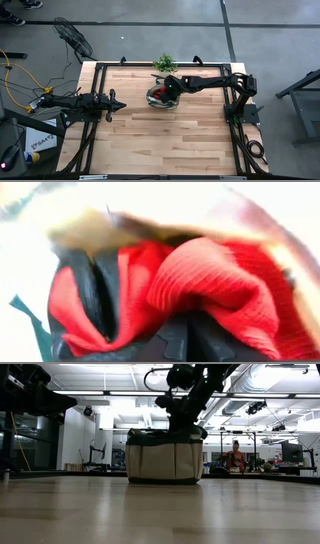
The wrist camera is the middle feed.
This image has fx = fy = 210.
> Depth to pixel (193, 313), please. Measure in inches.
3.8 inches
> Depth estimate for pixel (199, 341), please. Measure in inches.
3.0 inches
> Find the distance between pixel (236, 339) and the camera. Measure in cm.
6.8 centimetres
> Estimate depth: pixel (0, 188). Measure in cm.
36.1 centimetres
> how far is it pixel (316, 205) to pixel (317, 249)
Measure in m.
0.043 metres
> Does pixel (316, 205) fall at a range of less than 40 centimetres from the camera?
yes
